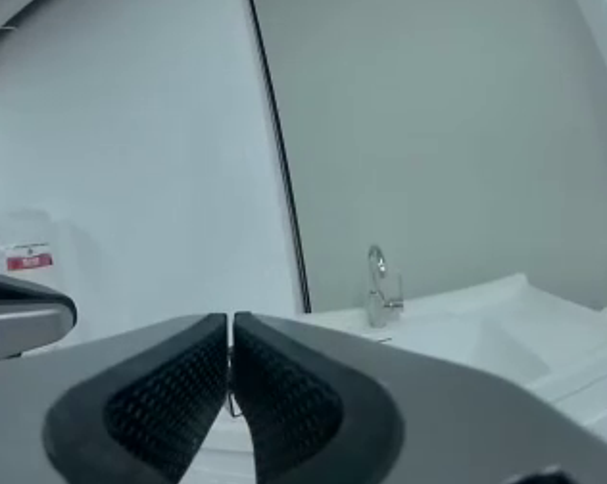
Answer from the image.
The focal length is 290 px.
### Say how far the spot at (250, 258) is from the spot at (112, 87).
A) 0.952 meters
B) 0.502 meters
A

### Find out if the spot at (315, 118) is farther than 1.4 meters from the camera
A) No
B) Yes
A

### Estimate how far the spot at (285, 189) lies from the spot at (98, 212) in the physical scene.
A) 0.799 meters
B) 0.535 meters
A

